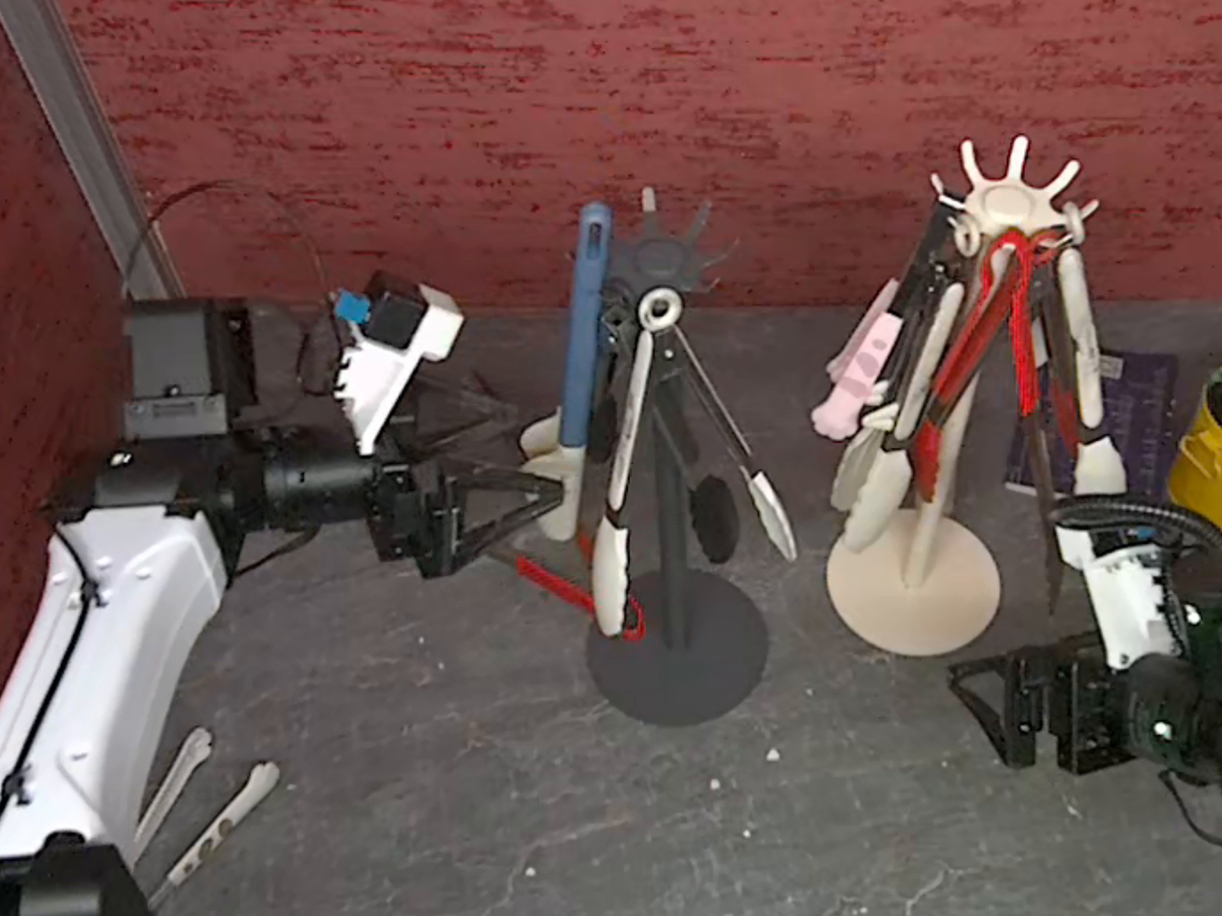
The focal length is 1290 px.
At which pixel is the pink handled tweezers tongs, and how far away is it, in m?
(856, 377), 0.800 m
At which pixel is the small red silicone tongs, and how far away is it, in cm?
(1018, 248), 70.4 cm
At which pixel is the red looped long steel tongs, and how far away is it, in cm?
(1032, 255), 72.3 cm
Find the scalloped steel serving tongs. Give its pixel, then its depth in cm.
(876, 465), 82.2 cm
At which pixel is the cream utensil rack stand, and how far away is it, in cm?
(913, 586), 103.8 cm
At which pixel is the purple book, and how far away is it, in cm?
(1142, 399), 116.0 cm
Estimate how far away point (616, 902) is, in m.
0.887
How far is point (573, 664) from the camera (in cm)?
100.0
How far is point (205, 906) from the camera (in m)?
0.872
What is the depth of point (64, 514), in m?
0.570
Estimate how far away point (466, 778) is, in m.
0.941
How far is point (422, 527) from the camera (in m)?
0.691
